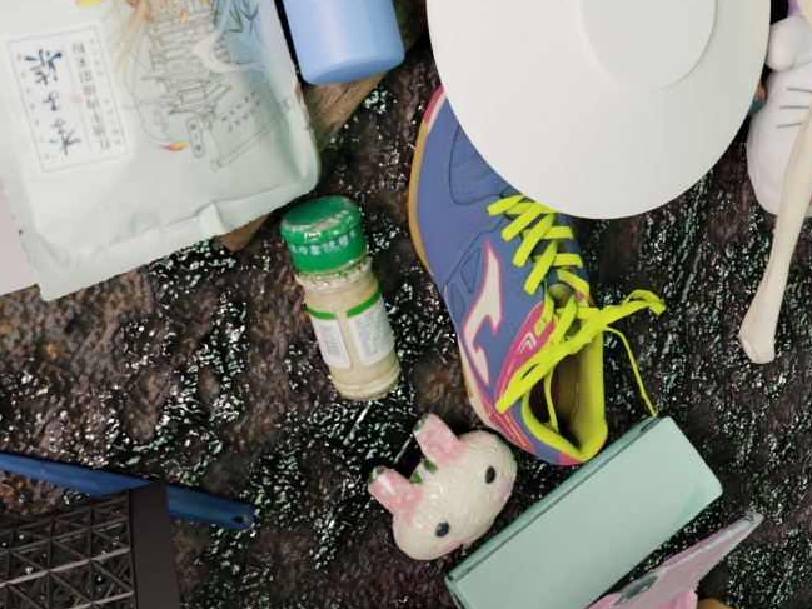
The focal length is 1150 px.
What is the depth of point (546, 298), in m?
0.599
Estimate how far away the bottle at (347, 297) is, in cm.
60.2
